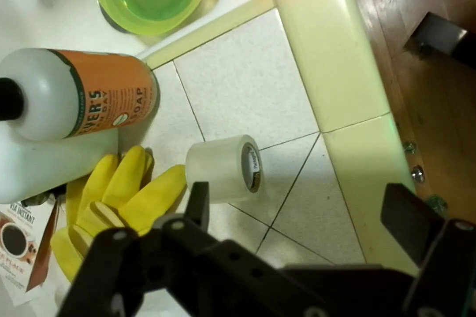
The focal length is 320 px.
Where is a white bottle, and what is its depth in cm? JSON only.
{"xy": [7, 167], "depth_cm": 24.2}
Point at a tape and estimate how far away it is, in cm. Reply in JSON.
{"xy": [222, 160], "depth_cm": 26.0}
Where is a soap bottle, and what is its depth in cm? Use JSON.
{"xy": [64, 93], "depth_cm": 22.0}
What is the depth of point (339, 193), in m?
0.284
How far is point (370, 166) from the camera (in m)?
0.262
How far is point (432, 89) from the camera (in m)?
1.029
